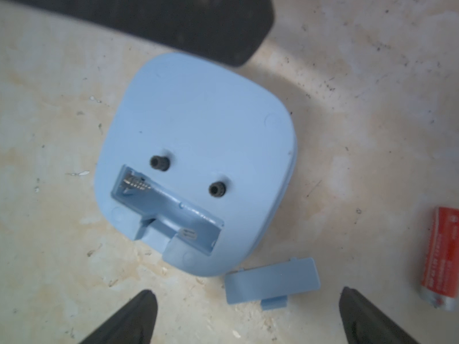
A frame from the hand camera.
**Question:** In the direction the gripper is pointing, how far off is the face-down alarm at pixel (195,119)? [centimetres]
**Answer:** Around 2.8cm

**Question:** Does the end effector need a leftward or rightward shift to align with the face-down alarm at pixel (195,119)?
**Answer:** Left

